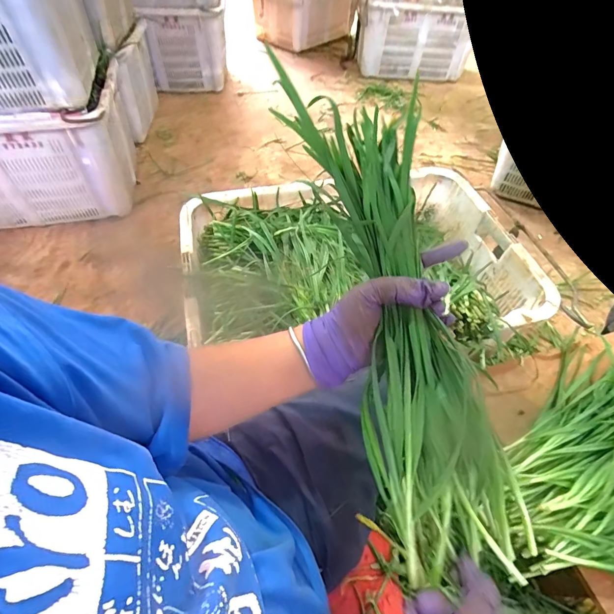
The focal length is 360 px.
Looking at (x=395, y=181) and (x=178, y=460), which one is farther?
(x=395, y=181)

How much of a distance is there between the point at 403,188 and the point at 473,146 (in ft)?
5.679

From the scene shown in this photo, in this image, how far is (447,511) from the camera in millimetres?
313

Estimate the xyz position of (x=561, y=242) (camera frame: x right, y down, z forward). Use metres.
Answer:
(0.978, -0.246, 1.396)

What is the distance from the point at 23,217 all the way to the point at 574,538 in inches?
61.05

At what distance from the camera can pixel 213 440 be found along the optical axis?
0.401 m

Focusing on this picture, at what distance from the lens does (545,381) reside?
2.199ft

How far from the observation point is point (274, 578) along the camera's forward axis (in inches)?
10.66

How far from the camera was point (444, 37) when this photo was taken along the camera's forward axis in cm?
206.4

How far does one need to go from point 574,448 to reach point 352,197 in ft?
1.656

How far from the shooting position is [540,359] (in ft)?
2.288

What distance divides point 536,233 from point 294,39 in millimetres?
1710

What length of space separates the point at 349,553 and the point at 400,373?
23.6 cm

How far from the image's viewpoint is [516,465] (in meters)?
0.515

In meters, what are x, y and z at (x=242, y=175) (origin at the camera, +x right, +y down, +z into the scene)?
(-0.257, -0.524, 1.445)

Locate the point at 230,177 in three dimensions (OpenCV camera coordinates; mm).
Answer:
(-299, -507, 1425)

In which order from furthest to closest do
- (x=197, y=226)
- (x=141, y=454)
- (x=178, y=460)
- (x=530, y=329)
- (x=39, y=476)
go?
1. (x=530, y=329)
2. (x=197, y=226)
3. (x=178, y=460)
4. (x=141, y=454)
5. (x=39, y=476)

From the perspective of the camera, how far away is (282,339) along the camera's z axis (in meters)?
0.348

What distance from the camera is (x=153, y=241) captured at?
3.950 feet

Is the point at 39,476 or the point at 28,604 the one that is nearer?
the point at 28,604

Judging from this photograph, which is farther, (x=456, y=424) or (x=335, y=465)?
(x=335, y=465)

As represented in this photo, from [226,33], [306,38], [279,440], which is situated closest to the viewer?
[279,440]

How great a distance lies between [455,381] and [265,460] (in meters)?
0.216
